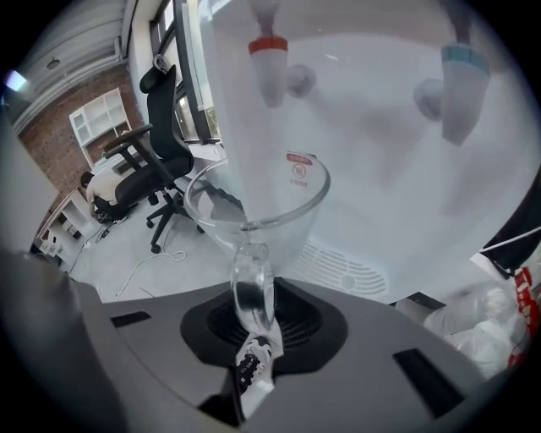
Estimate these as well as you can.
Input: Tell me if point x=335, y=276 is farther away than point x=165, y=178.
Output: nope
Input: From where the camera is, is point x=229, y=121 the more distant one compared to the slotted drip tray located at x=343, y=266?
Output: nope
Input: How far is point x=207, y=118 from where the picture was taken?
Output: 107.9 cm
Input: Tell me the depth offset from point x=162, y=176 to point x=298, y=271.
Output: -35.7 cm
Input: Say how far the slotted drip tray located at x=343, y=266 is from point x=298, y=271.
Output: 6.9 cm
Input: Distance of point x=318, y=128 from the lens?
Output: 9.6 cm
